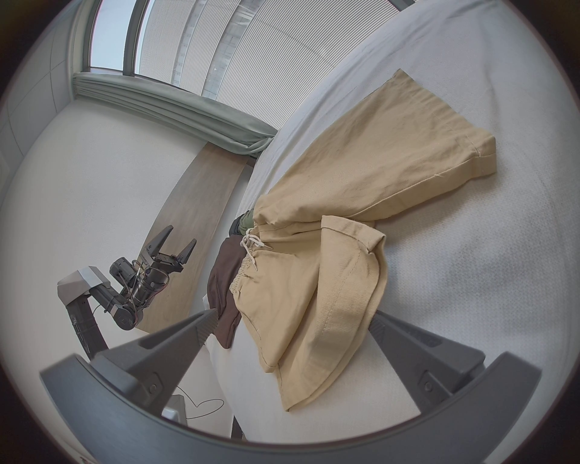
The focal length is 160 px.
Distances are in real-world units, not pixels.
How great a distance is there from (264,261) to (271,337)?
0.578ft

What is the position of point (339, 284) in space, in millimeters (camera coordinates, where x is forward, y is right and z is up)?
(102, 34, -36)

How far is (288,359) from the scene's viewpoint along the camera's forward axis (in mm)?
154

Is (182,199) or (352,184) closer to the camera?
(352,184)

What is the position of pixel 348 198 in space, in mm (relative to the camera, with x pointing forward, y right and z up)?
(130, 51, 29)

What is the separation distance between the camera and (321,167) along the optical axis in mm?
257

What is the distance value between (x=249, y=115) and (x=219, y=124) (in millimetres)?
243

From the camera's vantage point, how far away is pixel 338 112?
0.30 meters

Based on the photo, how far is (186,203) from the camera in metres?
0.92

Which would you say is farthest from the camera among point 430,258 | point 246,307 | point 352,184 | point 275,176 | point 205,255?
point 205,255

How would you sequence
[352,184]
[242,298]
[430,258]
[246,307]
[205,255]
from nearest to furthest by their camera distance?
[430,258], [352,184], [246,307], [242,298], [205,255]

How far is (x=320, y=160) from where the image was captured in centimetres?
26.0

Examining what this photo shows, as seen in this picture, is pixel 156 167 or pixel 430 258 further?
pixel 156 167

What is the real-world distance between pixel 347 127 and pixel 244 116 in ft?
3.79

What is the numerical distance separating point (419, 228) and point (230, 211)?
3.776 ft

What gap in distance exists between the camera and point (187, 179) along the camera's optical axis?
960 millimetres

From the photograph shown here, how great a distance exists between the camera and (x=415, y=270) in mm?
94

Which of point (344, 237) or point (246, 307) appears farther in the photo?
point (246, 307)

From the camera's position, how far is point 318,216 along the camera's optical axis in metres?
0.16

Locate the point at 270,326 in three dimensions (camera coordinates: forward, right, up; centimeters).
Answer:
(21.4, -2.9, -14.3)

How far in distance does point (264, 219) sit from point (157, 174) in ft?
3.80

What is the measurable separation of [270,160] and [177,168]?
2.618 ft

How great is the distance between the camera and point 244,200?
93.3cm
